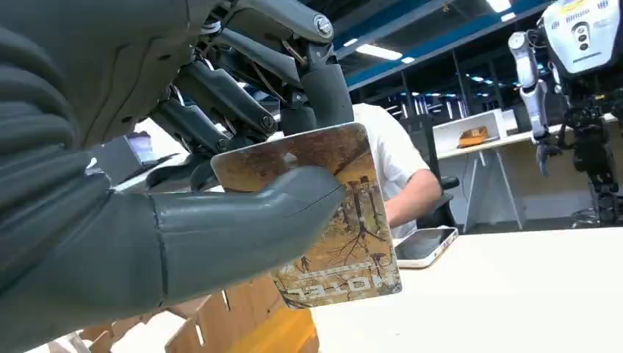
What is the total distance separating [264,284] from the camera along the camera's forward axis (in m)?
0.26

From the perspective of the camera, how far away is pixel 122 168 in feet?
2.27
